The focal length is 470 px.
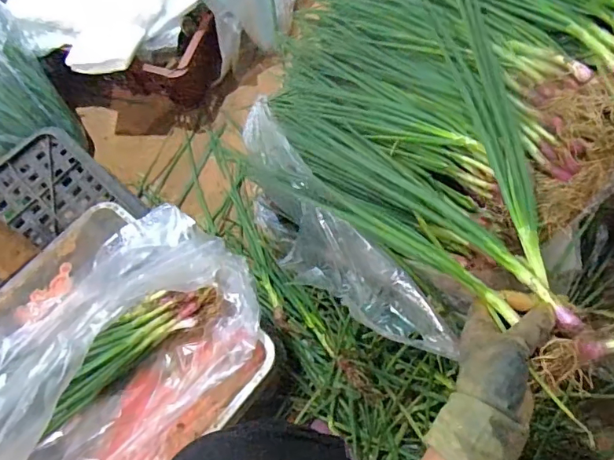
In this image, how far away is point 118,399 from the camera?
54.4 cm

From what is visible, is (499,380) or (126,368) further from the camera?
(126,368)

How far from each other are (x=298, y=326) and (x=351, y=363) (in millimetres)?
124

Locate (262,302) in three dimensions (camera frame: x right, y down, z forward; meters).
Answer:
(-0.065, 0.116, 0.763)

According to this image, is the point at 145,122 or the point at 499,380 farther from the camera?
the point at 145,122

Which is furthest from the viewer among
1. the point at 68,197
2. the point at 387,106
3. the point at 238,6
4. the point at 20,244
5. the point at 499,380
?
the point at 238,6

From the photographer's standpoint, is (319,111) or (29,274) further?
(29,274)

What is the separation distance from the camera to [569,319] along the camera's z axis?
34.0 centimetres

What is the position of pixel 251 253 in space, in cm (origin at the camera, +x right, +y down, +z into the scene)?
(-9.1, 4.0, 82.9)

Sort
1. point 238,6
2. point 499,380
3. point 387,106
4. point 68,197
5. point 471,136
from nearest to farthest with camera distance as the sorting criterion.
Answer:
1. point 499,380
2. point 471,136
3. point 387,106
4. point 68,197
5. point 238,6

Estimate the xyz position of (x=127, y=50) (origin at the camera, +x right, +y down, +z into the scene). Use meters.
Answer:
(-0.288, -0.294, 0.805)

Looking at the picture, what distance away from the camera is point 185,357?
564 millimetres

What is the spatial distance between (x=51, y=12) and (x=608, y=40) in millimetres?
862

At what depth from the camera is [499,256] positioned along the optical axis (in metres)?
0.386

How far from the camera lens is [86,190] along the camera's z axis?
30.36 inches

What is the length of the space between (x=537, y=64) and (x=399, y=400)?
1.453 ft

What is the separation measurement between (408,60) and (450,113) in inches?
3.41

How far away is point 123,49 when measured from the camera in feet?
2.668

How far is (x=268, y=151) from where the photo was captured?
22.98 inches

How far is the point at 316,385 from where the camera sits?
721mm

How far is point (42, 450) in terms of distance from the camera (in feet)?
1.765

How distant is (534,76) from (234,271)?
36.7 centimetres

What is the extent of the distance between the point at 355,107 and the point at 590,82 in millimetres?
237
